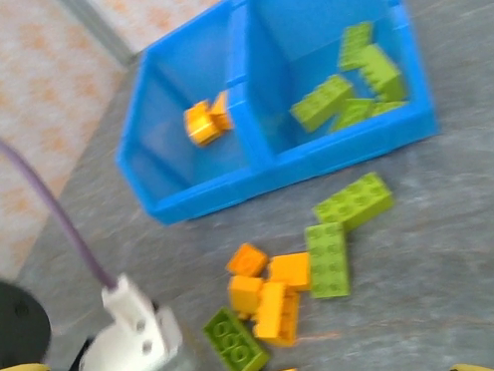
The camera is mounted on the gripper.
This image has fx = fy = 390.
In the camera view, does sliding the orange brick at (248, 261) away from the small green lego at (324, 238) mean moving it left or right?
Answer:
left
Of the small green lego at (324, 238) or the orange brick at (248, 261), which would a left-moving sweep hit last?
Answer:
the orange brick
